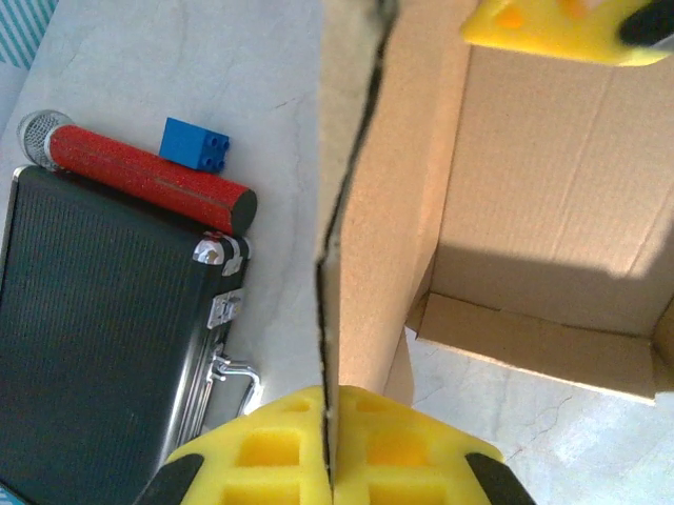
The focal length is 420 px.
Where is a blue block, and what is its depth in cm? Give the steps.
Pixel: (191, 146)
Edge pixels: (164, 137), (225, 157)
Size in pixels = √((225 - 164)² + (157 - 137)²) = 64 px
Real size ≈ 4.9 cm
Depth = focal length × real size / size in pixels = 420 × 4.9 / 64 = 32.2 cm
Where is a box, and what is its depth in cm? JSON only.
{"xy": [497, 218], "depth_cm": 26.4}
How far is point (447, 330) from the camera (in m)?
0.271
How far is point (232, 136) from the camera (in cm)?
34.1
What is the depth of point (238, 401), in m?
0.359
